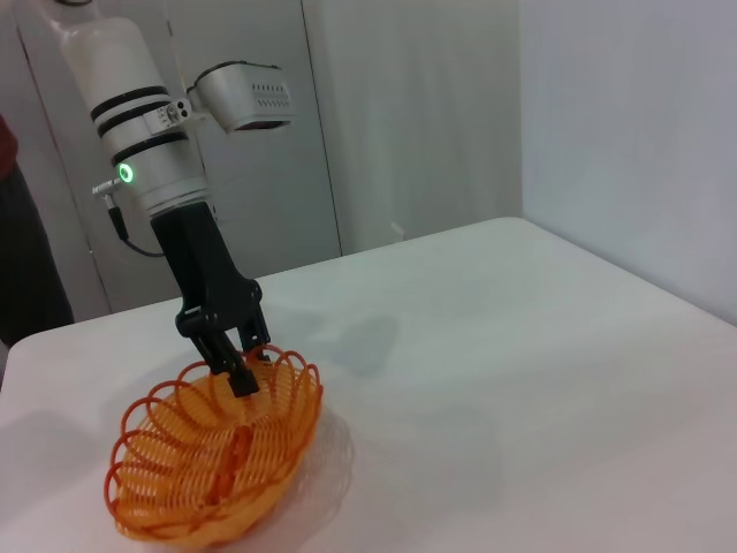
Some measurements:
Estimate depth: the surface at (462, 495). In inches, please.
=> Roughly 18.1 in.
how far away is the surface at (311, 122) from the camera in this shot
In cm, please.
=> 199.7 cm from the camera.
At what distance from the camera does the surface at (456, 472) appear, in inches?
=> Its depth is about 18.9 in.
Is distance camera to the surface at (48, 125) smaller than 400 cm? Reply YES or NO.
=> YES
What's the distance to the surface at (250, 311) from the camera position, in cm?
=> Estimated at 50.1 cm.
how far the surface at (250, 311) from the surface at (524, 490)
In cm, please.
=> They're about 22.4 cm apart.
